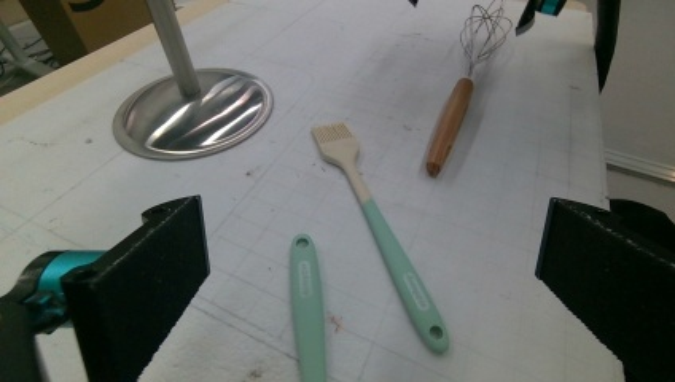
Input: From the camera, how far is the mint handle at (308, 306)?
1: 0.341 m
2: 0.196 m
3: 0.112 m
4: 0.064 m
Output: 2: 0.196 m
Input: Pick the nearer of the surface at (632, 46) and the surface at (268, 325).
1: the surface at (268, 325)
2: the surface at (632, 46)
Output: 1: the surface at (268, 325)
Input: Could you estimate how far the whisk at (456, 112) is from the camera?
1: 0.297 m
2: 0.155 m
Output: 1: 0.297 m
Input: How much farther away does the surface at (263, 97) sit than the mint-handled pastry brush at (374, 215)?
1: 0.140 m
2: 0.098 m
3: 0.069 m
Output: 2: 0.098 m
